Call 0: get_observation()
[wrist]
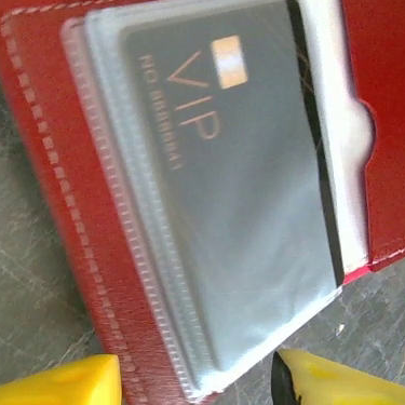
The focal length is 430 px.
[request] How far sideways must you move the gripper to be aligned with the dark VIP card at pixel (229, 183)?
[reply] 0.008 m right
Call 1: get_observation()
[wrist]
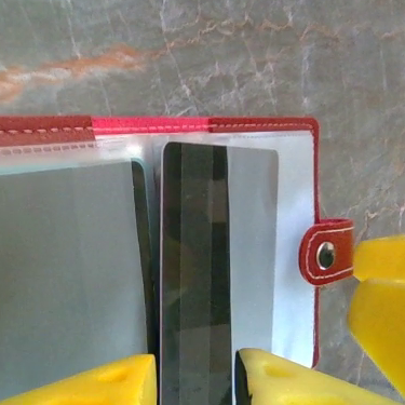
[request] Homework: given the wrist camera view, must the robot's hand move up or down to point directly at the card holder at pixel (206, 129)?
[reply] up
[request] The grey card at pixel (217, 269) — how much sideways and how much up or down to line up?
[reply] 0.006 m right; 0.004 m up
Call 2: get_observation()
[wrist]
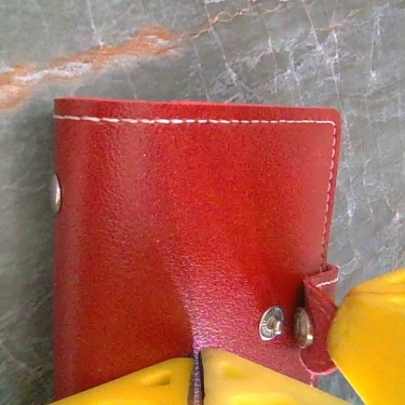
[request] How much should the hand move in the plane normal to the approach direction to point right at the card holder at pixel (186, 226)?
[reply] 0.002 m left; 0.034 m up
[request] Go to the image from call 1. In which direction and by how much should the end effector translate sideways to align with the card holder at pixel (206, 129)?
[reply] 0.003 m right
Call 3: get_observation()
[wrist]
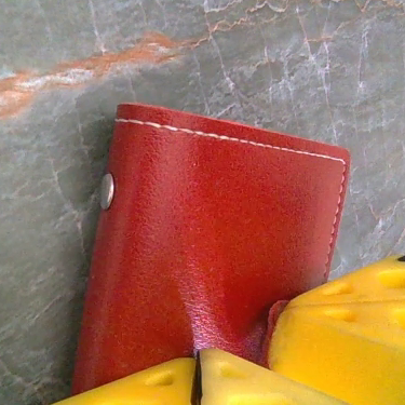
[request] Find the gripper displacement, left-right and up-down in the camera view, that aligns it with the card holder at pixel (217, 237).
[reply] 0.004 m right; 0.030 m up
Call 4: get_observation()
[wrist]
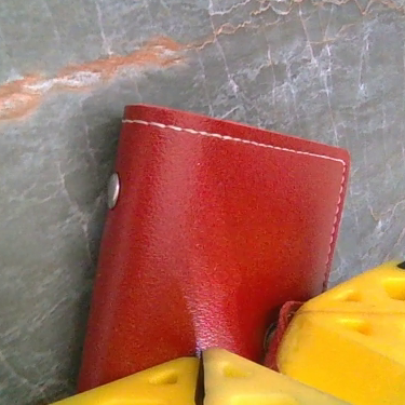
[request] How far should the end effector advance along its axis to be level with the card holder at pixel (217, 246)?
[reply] 0.008 m
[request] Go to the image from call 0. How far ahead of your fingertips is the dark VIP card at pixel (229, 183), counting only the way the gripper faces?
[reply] 0.026 m
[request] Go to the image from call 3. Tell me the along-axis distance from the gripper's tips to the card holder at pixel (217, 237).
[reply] 0.008 m
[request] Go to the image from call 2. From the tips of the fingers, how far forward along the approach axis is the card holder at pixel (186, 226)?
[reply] 0.005 m
